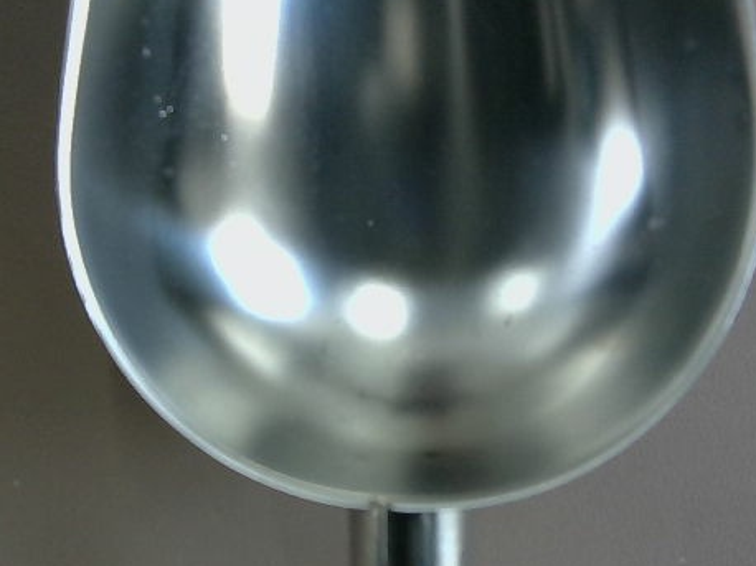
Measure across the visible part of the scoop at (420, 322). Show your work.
Actual span ≈ 9.1 cm
Opposite edges: (94, 322), (730, 322)
Span in the image = 730 - 94 = 636 px
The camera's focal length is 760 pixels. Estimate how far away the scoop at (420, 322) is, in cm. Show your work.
Depth = focal length × actual span / span in the image = 760 × 9.1 / 636 = 10.9 cm
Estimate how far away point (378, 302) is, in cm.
11.8
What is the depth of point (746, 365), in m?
0.156
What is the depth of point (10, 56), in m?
0.145
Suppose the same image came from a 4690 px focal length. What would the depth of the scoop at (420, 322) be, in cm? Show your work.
Depth = focal length × actual span / span in the image = 4690 × 9.1 / 636 = 67.1 cm
